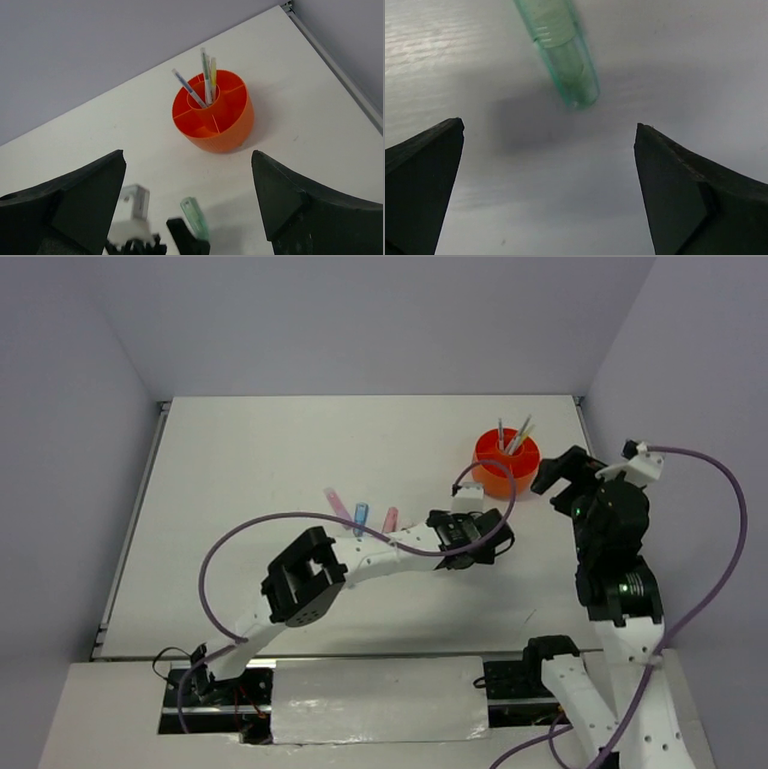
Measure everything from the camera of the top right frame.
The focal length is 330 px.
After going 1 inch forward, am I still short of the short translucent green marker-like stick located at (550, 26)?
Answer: Yep
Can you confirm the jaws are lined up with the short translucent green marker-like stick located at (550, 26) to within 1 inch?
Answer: Yep
